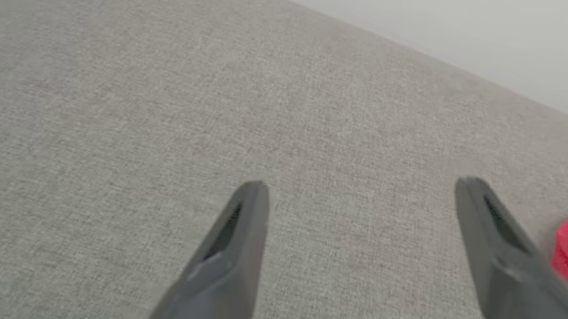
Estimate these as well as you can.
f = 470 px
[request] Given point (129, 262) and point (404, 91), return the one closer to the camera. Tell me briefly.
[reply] The closer one is point (129, 262).
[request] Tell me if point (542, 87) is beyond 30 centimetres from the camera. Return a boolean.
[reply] true
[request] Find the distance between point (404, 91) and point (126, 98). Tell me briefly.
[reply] The distance is about 18.3 centimetres.
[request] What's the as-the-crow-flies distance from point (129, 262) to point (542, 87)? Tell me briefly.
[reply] ~61.1 centimetres
